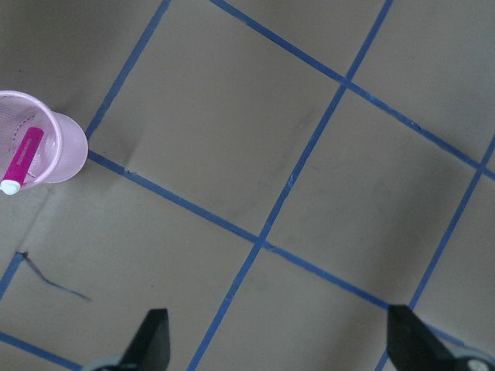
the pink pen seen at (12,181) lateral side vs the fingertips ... left
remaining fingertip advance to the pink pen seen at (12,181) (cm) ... 15.9
